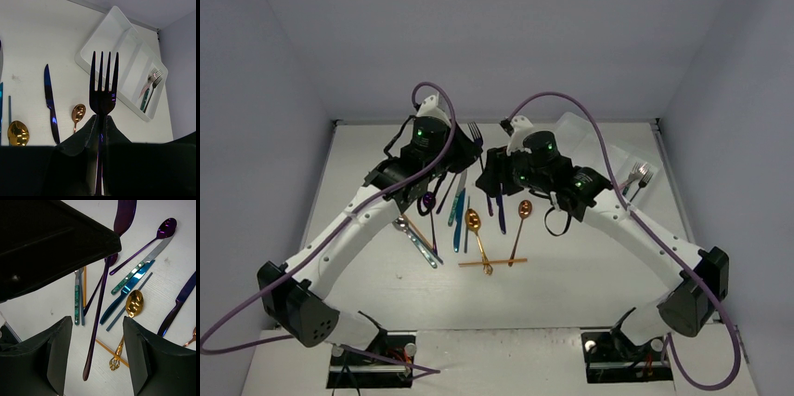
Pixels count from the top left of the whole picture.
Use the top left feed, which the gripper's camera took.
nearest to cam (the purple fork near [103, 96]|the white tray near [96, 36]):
The purple fork
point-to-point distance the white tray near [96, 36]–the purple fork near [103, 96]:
45 cm
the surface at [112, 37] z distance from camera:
58 cm
